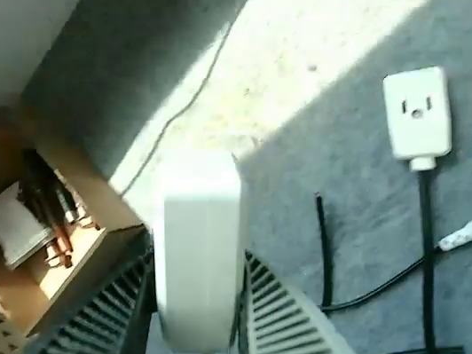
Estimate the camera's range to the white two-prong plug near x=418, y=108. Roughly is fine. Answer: about 0.22 meters
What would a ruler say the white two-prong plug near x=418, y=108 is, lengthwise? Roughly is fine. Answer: about 0.06 meters
